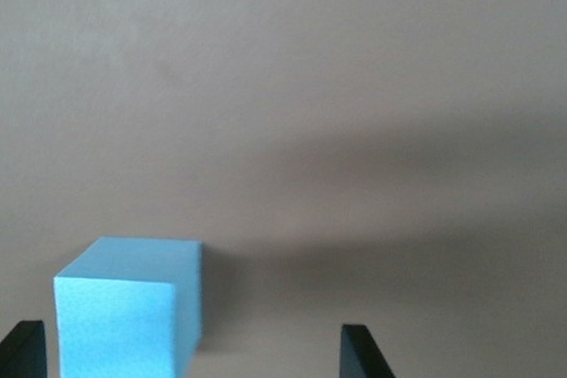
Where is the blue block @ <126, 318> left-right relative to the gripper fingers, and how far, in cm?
Left: 3.5 centimeters.

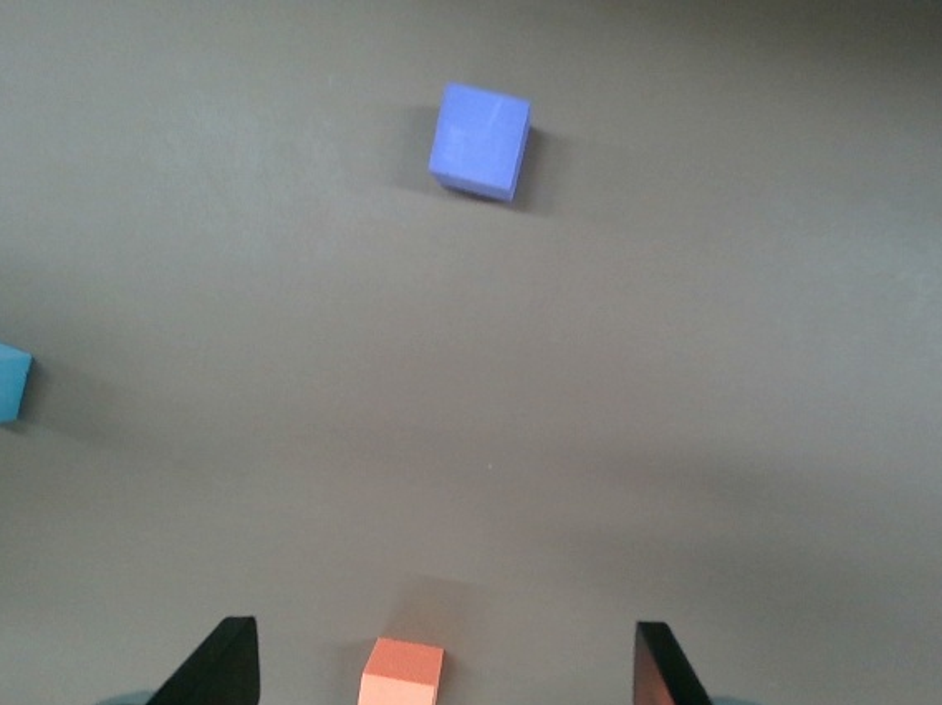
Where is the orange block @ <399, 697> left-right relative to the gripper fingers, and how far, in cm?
Left: 6.3 centimeters.

